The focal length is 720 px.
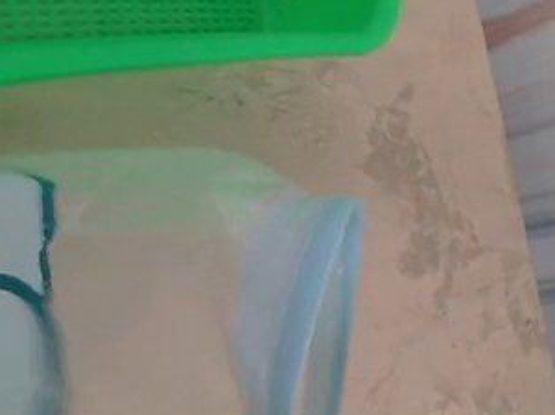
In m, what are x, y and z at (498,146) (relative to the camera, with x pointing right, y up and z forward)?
(0.223, 0.061, 0.735)

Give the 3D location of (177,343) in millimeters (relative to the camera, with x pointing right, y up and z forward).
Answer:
(-57, -78, 408)

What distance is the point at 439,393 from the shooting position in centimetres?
58.6

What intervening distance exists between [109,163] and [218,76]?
11.4 cm

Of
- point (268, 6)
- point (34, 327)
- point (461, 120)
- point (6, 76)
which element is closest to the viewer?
point (6, 76)

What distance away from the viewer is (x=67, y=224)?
374 mm

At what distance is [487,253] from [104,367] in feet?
1.398

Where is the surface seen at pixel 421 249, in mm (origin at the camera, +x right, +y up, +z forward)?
(120, -36, 608)

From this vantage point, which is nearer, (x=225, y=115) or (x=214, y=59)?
(x=214, y=59)

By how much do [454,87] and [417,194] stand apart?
138mm

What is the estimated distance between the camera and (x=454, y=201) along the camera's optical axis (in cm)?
65.7

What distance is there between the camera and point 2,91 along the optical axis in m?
0.376

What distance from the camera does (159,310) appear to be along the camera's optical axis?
0.401m

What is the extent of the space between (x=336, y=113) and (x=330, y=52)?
140 mm

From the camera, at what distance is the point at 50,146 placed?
389 millimetres

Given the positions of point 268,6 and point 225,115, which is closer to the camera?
point 225,115

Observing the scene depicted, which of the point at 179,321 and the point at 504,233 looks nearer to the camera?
the point at 179,321

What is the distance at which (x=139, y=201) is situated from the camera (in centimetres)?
40.9

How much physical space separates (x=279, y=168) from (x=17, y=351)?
0.235m

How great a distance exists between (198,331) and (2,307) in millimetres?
123

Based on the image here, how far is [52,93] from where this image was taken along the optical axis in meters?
0.396

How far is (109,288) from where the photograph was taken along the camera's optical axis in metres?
0.378

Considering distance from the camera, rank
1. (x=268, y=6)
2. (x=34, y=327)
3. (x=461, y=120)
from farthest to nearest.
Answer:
(x=461, y=120), (x=268, y=6), (x=34, y=327)
